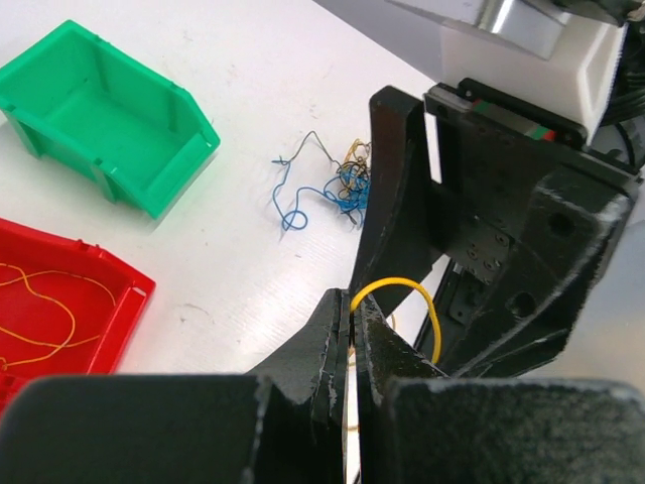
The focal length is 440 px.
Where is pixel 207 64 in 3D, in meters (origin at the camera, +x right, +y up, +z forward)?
(-0.151, 0.232, 0.581)

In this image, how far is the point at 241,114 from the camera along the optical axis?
0.564 m

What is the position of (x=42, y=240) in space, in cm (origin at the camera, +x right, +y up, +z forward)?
(-23.2, 0.1, 37.5)

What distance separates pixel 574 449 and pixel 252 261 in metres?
0.477

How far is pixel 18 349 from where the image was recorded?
1.329 feet

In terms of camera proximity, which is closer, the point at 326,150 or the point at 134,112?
the point at 134,112

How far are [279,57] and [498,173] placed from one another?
537mm

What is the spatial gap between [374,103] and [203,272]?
14.18 inches

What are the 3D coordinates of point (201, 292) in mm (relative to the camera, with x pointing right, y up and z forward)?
(-128, -54, 468)

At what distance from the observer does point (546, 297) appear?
0.130 m

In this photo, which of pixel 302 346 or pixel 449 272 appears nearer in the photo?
pixel 302 346

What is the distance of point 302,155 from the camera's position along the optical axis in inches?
22.21

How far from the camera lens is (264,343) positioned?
46.5 cm

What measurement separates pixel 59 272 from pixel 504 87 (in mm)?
439

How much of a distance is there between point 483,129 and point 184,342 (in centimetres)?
38.7

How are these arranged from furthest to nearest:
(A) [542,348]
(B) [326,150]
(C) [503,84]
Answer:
(B) [326,150], (A) [542,348], (C) [503,84]

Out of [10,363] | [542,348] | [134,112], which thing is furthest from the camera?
[134,112]

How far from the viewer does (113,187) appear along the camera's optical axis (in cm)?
44.8

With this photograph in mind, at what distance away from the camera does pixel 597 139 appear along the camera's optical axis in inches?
6.03

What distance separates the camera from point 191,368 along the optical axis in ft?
1.438

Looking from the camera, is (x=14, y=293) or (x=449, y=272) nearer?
(x=14, y=293)

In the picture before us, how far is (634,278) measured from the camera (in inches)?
25.58

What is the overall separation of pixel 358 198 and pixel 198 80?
0.833 feet
